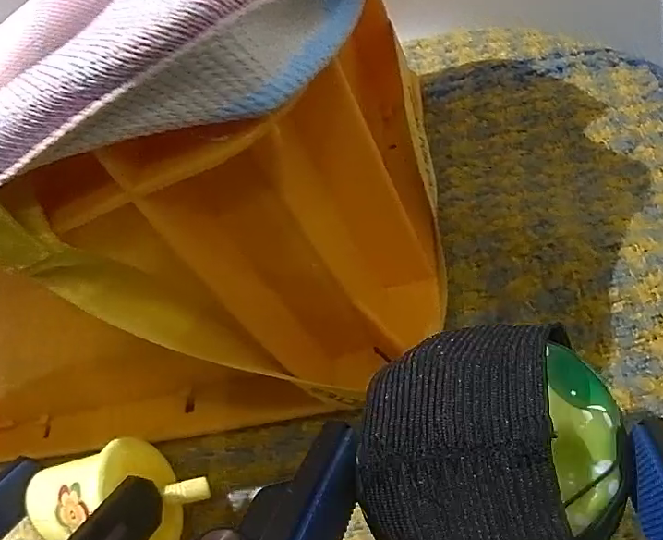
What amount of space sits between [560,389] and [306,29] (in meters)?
0.085

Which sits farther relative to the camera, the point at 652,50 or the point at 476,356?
the point at 652,50

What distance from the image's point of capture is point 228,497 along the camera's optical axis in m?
0.175

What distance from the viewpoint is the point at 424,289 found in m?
0.181

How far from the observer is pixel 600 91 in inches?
9.53

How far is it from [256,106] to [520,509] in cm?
8.7

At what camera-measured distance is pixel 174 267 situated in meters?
0.138

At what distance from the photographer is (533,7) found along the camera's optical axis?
32.2 centimetres

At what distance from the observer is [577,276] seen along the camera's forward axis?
7.00 inches

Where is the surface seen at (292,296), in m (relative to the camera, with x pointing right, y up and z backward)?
(-0.011, -0.007, -0.153)

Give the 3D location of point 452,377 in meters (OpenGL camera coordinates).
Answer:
(0.023, -0.021, -0.104)

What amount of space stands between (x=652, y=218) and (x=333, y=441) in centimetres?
14.7

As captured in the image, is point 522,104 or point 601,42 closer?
point 522,104

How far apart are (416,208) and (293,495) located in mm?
120

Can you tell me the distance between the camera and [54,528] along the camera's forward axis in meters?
0.149

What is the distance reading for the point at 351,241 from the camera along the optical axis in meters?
0.162

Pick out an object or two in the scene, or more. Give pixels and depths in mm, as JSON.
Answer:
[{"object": "black knit sleeve", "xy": [476, 473], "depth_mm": 94}, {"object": "bin", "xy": [345, 190], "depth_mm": 154}]

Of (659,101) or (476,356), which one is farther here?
(659,101)
